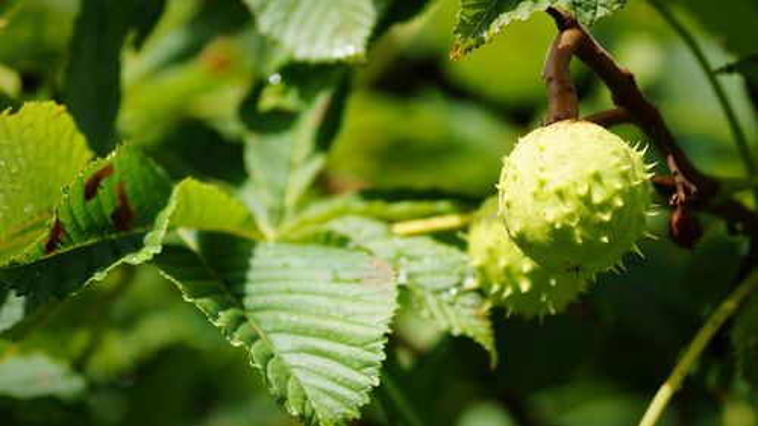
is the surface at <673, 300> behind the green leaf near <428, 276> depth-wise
yes
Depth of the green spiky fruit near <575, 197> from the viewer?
About 20 inches.
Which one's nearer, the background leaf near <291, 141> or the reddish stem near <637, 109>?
The reddish stem is closer to the camera.
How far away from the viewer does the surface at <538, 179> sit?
Roughly 20 inches.
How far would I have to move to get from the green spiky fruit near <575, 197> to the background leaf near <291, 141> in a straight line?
8 inches
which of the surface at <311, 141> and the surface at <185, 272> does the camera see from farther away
Looks like the surface at <311, 141>.
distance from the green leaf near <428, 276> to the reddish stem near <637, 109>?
My estimate is 4 inches.
